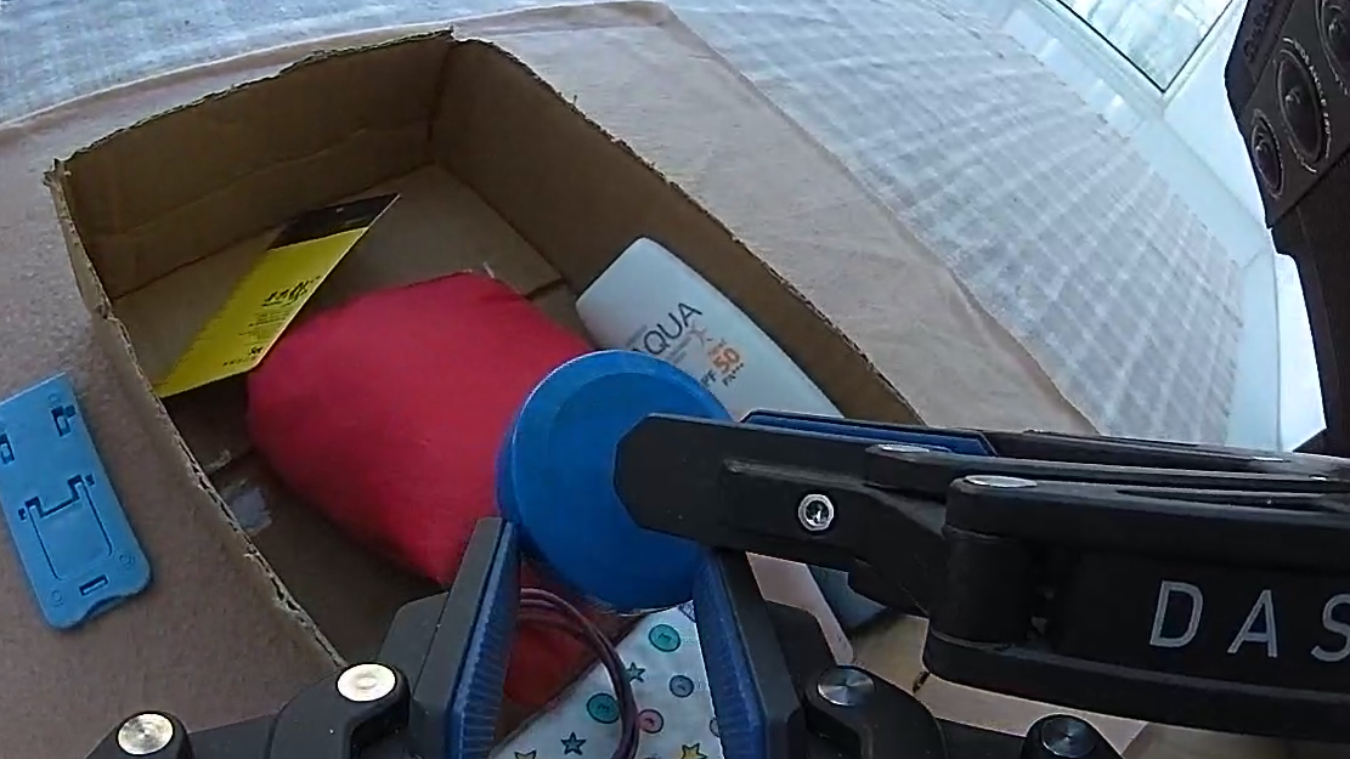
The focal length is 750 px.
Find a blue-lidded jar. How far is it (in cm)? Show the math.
Pixel: (606, 474)
Edges: (582, 594), (632, 352)
Span in pixels = sqrt((632 - 582)**2 + (594 - 352)**2) = 247 px
Physical span ~ 4.4 cm
Depth = focal length * physical span / span in pixels = 750 * 4.4 / 247 = 13.4 cm
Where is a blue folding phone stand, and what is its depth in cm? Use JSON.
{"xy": [61, 500], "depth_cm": 17.2}
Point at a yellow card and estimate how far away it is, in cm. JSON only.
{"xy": [275, 296], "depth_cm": 21.2}
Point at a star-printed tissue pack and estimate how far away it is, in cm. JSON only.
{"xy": [655, 753], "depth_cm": 15.9}
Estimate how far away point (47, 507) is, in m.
0.169
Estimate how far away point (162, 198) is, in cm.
21.1
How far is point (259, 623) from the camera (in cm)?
18.0
